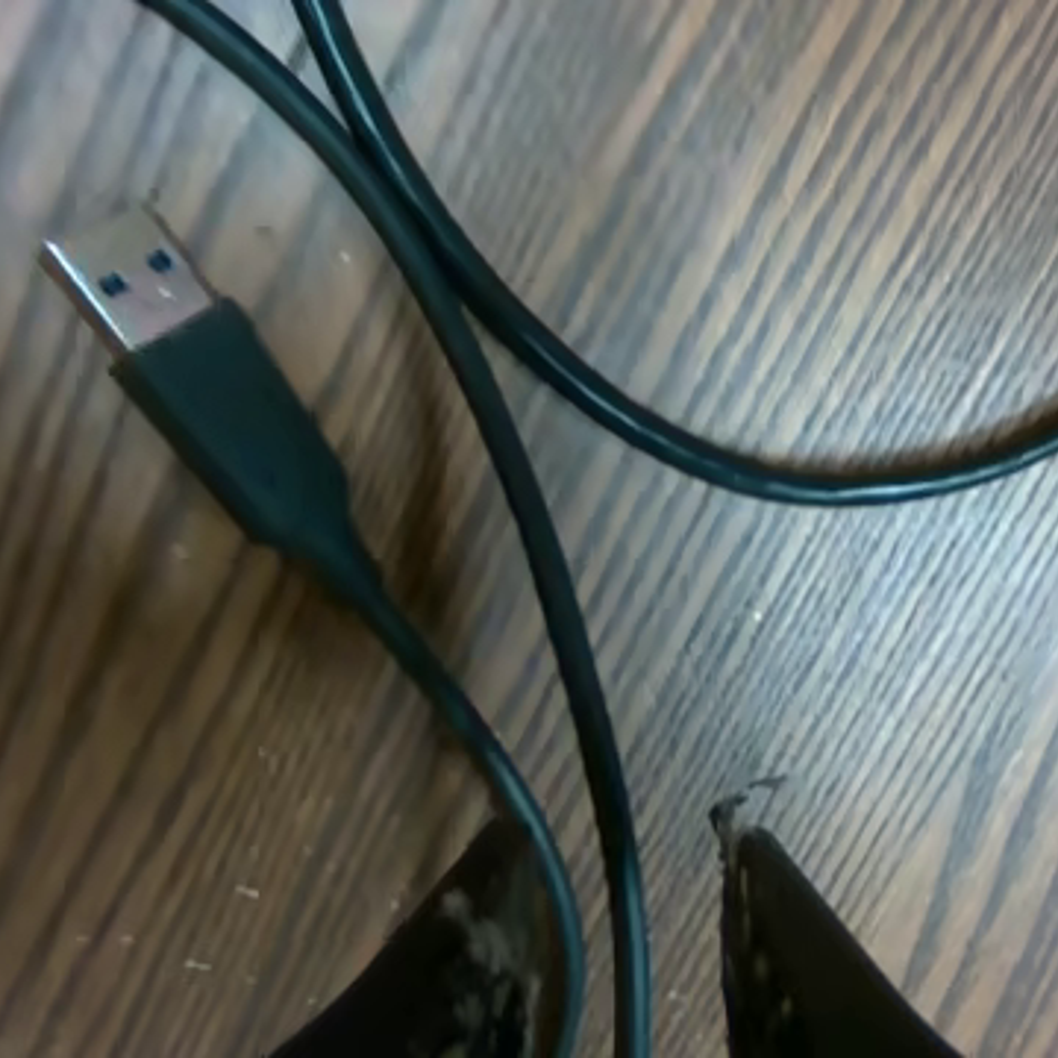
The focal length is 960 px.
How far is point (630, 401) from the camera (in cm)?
12.2
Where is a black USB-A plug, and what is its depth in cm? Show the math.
Position in the image: (201, 377)
Opposite edges: (86, 233), (374, 582)
Apparent size = sqrt((374 - 86)**2 + (582 - 233)**2) = 452 px
Actual size ~ 5.1 cm
Depth = focal length * actual size / apparent size = 960 * 5.1 / 452 = 10.8 cm
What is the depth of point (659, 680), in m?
0.136
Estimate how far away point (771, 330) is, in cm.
12.6
